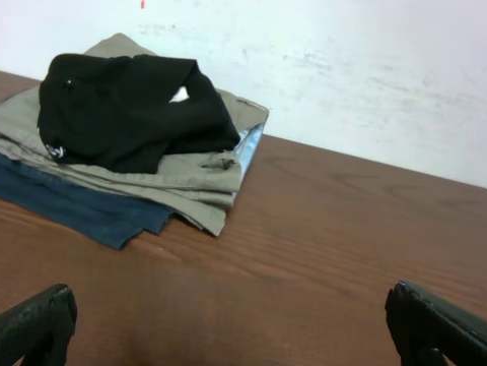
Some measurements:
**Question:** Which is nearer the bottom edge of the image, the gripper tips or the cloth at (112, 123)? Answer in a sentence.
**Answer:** The gripper tips are nearer the bottom of the image than the cloth at (112, 123).

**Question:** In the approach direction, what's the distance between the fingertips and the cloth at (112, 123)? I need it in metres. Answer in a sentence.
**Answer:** Only counting the approach direction, the cloth at (112, 123) is forward of the fingertip plane by 0.252 m.

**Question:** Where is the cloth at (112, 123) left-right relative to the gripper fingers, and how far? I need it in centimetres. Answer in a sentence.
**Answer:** Compared with the fingertips, the cloth at (112, 123) sits off to the side by 12.1 cm to the left.

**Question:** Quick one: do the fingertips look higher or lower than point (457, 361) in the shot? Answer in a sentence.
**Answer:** The fingertips are higher in the shot.

